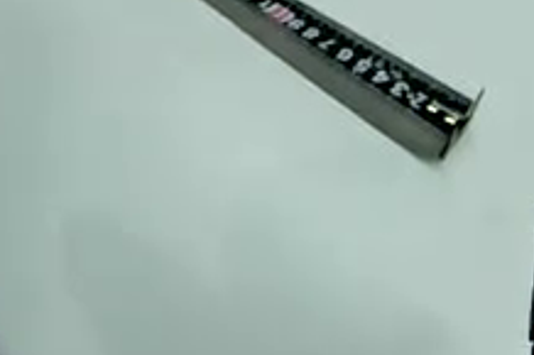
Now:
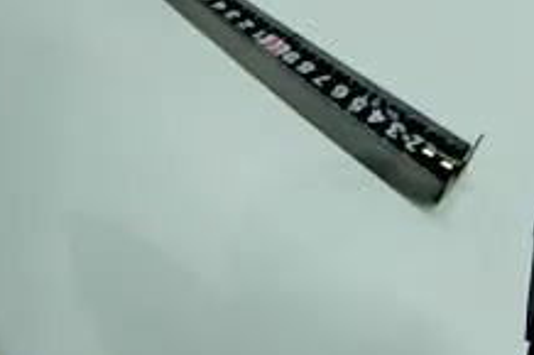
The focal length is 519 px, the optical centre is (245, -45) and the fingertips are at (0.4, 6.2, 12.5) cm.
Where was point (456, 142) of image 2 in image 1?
[458, 98]
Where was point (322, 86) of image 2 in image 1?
[327, 50]
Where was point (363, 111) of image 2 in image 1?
[368, 72]
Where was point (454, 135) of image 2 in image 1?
[456, 92]
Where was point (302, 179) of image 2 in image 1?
[303, 151]
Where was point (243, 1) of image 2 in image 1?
out of view
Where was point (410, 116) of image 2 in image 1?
[413, 75]
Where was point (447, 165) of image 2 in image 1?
[450, 120]
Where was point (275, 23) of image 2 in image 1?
out of view
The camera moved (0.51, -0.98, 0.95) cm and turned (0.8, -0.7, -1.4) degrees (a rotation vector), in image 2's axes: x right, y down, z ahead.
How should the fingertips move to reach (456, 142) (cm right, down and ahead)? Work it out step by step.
Match in image 1: (458, 98)
Lens distortion: too large to triangulate
Depth ≈ 18.4 cm
Right of the camera ≈ 8.3 cm
Down from the camera ≈ 7.4 cm
From the fingertips = (right, down, depth) - fingertips = (8.3, 7.4, 18.4) - (0.4, 6.2, 12.5) = (7.9, 1.2, 5.9) cm
Between the fingers? no
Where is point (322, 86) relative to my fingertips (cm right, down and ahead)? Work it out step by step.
Match in image 1: (327, 50)
Lens distortion: too large to triangulate
Depth ≈ 21.6 cm
Right of the camera ≈ 3.3 cm
Down from the camera ≈ 5.6 cm
From the fingertips = (right, down, depth) - fingertips = (3.3, 5.6, 21.6) - (0.4, 6.2, 12.5) = (2.9, -0.6, 9.1) cm
Between the fingers? no
